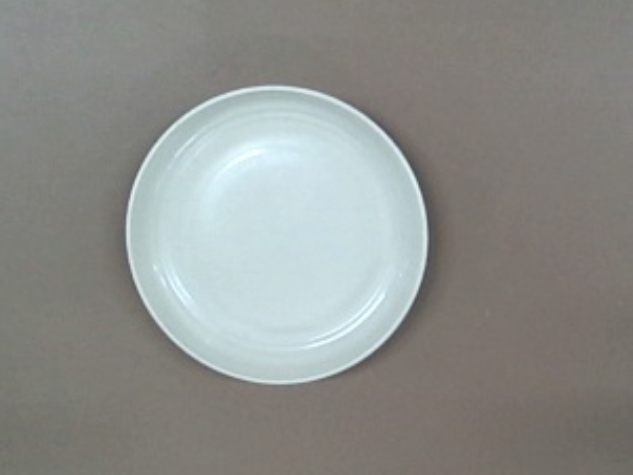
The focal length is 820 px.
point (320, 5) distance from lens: 54 cm
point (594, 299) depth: 55 cm
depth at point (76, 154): 57 cm
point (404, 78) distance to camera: 54 cm
